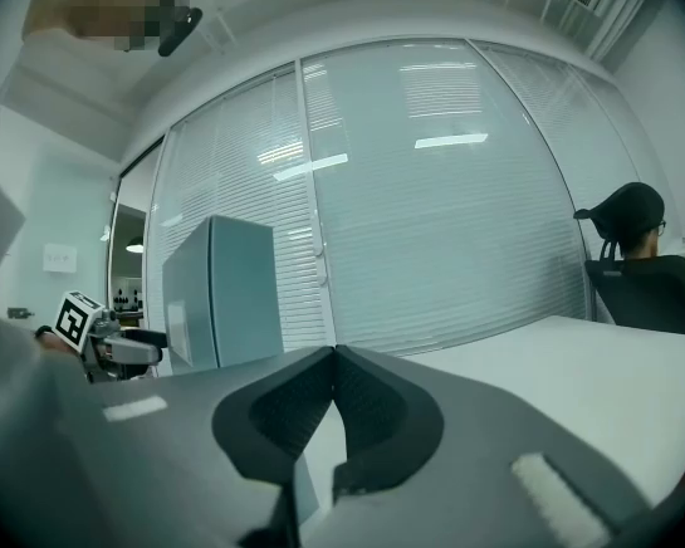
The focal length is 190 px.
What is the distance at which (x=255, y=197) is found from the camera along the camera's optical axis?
2.269ft

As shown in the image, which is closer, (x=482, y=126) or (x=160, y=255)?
(x=482, y=126)

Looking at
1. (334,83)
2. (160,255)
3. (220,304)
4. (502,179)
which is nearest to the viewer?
(220,304)

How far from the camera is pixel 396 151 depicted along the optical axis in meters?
0.60

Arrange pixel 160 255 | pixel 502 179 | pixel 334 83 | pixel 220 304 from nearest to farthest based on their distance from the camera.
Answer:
1. pixel 220 304
2. pixel 502 179
3. pixel 334 83
4. pixel 160 255

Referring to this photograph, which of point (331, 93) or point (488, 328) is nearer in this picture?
point (488, 328)

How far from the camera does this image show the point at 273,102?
70.7 cm

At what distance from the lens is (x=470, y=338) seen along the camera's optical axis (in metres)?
0.55

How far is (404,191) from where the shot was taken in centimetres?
59.2

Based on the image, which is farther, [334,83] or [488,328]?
[334,83]

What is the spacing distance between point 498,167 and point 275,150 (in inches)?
35.58

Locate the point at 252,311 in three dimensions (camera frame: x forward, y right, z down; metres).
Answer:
(0.134, -0.068, 0.029)

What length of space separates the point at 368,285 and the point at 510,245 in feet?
1.70

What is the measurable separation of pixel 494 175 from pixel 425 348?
0.66m

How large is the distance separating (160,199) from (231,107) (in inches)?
27.98

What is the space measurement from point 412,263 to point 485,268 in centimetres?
25.2

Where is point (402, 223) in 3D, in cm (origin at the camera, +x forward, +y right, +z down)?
(59.3, 19.9, -16.4)

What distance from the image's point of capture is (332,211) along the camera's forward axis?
632 mm

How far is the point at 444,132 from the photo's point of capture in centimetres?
56.4

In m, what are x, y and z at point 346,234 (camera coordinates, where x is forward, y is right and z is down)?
(0.623, 0.013, -0.132)

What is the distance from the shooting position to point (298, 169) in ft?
2.17

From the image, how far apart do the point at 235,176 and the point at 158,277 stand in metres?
0.69

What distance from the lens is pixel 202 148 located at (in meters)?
0.77
